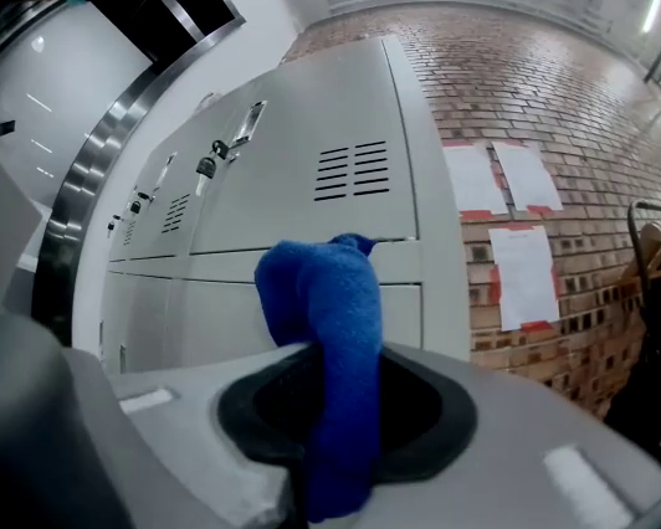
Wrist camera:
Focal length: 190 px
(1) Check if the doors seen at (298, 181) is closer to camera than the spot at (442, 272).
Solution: No
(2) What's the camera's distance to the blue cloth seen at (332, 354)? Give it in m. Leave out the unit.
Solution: 0.091
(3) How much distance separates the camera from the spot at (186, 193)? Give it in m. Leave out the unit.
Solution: 0.260
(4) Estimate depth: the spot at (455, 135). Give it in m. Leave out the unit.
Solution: 0.526
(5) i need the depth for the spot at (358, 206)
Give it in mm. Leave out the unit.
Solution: 145
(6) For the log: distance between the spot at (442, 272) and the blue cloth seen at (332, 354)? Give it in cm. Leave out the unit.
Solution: 8.7
